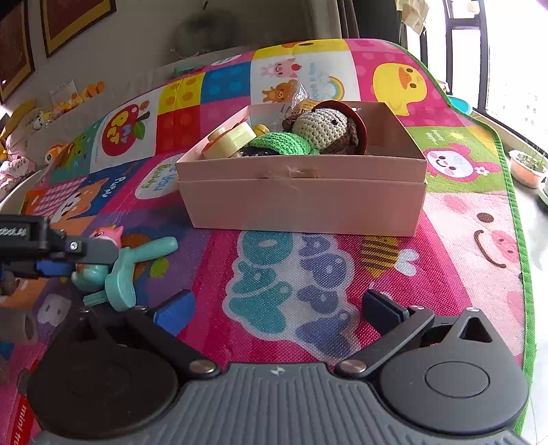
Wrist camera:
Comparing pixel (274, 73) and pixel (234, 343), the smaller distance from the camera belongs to pixel (234, 343).
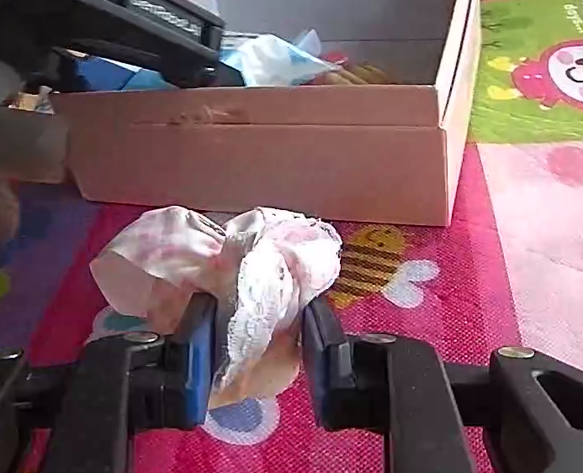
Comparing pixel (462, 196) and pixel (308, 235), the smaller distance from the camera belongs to pixel (308, 235).
